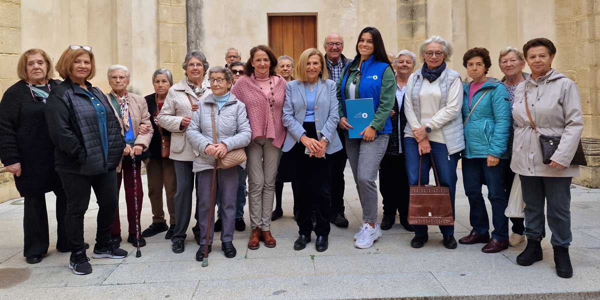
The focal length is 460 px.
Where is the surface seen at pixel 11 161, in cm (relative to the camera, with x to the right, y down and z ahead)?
(-257, 10, 408)

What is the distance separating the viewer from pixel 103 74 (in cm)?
944

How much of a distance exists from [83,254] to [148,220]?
1766 mm

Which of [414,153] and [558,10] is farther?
[558,10]

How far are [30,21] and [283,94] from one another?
564 centimetres

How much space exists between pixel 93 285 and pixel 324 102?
2510mm

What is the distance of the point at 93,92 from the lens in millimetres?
4051

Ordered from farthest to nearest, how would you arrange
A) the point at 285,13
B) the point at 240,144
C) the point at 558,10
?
1. the point at 285,13
2. the point at 558,10
3. the point at 240,144

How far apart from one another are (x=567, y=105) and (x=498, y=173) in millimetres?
882

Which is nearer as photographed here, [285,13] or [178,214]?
[178,214]

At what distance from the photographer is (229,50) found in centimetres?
607

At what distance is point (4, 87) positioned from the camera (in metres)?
7.24

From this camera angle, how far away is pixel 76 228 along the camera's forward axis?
3.94m

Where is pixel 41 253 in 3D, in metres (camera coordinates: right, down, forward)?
(-2.44, 0.97, 4.32)

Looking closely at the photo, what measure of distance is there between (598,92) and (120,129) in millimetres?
7315

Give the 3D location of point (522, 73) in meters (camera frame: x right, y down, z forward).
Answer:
(2.16, -0.75, 4.44)

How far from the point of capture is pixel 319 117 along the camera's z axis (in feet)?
14.2

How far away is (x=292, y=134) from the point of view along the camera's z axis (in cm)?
431

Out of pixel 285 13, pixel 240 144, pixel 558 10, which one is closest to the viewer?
pixel 240 144

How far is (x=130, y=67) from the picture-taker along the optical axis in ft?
30.5

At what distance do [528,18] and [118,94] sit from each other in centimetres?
700

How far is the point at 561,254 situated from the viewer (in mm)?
3656

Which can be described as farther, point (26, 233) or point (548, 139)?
point (26, 233)
